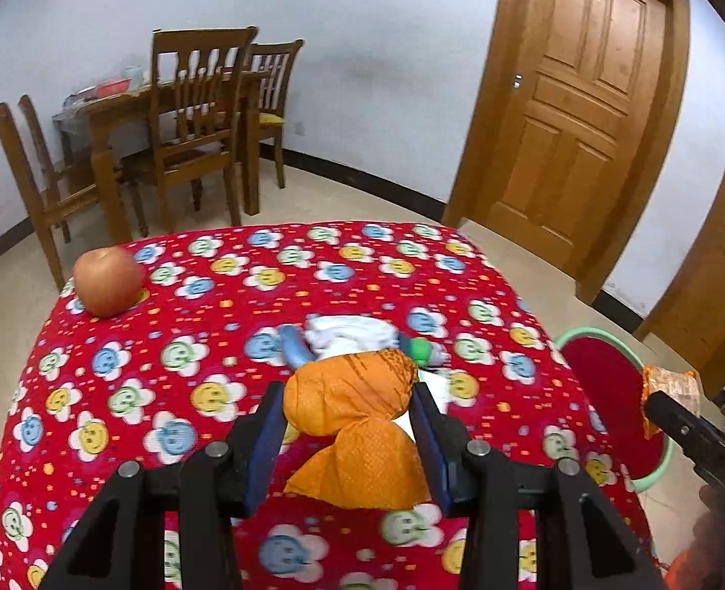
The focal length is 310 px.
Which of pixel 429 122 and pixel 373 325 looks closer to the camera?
pixel 373 325

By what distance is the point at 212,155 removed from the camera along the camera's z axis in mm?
1033

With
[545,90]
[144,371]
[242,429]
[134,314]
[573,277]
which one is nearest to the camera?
[242,429]

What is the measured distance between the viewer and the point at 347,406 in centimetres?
10.4

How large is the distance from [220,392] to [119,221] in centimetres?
109.9

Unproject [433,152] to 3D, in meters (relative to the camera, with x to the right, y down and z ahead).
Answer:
(0.390, -0.771, 1.548)

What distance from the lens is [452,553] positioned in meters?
0.137

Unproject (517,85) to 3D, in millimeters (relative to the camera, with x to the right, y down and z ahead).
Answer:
(839, -1133, 1255)

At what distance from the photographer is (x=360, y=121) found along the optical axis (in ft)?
5.465

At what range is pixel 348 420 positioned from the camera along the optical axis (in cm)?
10.3

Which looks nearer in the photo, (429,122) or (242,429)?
(242,429)

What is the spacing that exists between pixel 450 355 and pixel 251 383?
0.166m

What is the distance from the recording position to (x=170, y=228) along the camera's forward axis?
1.042 meters

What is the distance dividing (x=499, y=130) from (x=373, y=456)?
1.839m

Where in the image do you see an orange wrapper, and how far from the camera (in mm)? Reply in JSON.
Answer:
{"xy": [356, 415], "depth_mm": 104}

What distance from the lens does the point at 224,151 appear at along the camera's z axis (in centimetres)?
107.9

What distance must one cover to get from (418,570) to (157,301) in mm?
310

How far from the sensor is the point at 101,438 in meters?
0.147
